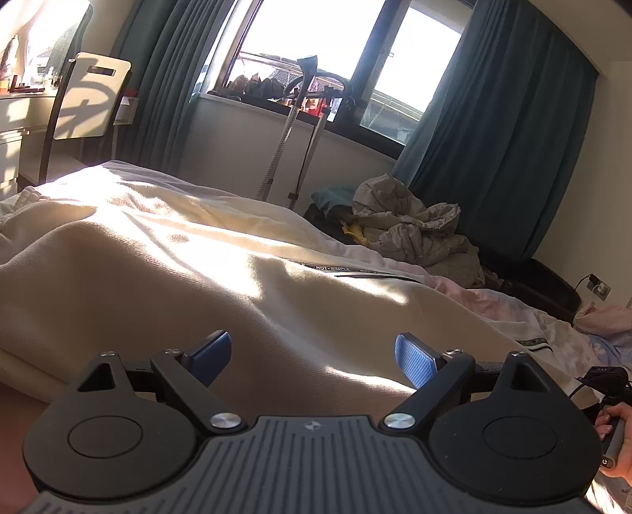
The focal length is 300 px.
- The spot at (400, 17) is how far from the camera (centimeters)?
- It's about 127.5 cm away.
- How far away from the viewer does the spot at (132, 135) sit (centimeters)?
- 134.7 cm.
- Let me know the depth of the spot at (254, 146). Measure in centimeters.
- I'd say 149.0 cm.
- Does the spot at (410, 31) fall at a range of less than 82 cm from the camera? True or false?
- False.
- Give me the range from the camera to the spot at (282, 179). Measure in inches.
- The camera is 60.7 in from the spot at (282, 179).
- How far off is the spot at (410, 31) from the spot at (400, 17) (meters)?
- Somewhere around 0.107 m.
